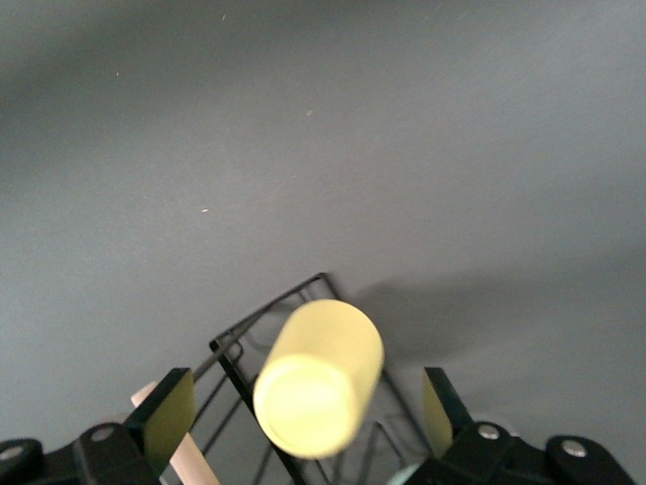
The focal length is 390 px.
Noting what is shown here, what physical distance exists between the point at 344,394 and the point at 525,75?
27.5 cm

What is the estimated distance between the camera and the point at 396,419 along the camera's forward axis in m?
0.360

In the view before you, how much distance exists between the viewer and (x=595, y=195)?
30.6cm

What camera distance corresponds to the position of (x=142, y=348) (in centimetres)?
39.5

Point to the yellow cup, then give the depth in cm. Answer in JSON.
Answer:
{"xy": [318, 376], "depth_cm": 20.1}

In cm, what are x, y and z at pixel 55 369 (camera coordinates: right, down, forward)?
(-29.2, 13.5, 41.8)

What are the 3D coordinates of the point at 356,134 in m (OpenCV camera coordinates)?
(0.026, -0.092, 0.331)

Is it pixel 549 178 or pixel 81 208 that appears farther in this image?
pixel 81 208

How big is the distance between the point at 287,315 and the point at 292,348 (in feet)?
0.481

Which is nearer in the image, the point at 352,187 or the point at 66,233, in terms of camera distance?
the point at 352,187

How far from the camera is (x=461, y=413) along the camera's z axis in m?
0.115

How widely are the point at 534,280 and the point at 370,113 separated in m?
0.194

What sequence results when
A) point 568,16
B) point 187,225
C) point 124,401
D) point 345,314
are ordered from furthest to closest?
point 124,401 > point 187,225 > point 568,16 > point 345,314

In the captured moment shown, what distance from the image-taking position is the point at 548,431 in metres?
0.339

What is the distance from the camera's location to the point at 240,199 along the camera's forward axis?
0.357 m

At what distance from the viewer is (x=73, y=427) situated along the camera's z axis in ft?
1.392

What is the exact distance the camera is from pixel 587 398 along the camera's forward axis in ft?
1.080

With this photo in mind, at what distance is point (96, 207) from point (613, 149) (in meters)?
0.458
